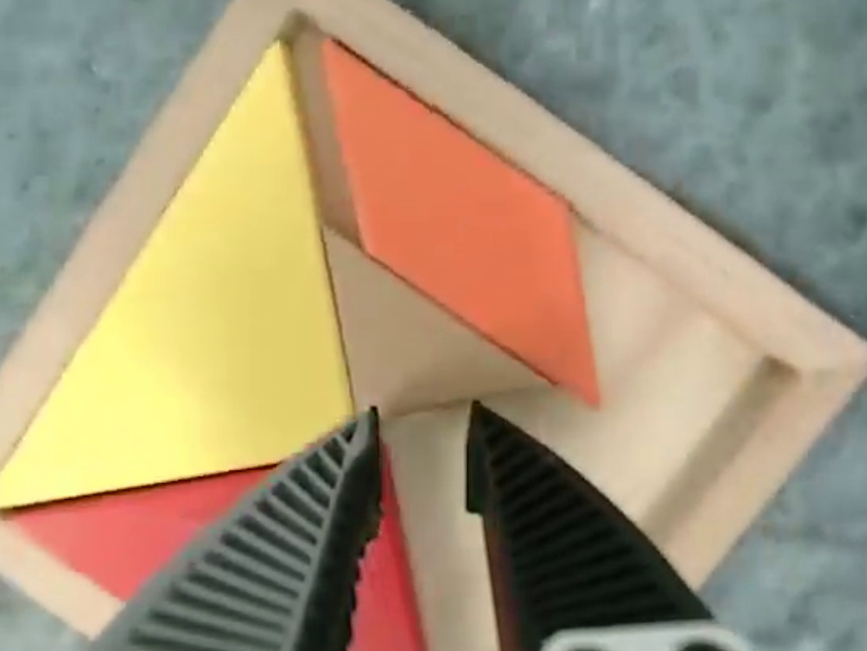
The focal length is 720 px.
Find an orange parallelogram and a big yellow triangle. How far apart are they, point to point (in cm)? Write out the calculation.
Orange parallelogram: at (458, 226), depth: about 11.5 cm
Big yellow triangle: at (202, 358), depth: about 11.9 cm
Offset across the image: about 4.7 cm
Depth offset = 11.9 - 11.5 = 0.4 cm
Straight-line distance = sqrt(offset across the image^2 + depth offset^2) = sqrt(4.7^2 + 0.4^2) = 4.7 cm
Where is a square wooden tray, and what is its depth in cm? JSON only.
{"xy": [712, 280], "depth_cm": 11.3}
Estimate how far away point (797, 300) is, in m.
0.113
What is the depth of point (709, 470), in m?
0.120
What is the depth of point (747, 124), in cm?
11.3
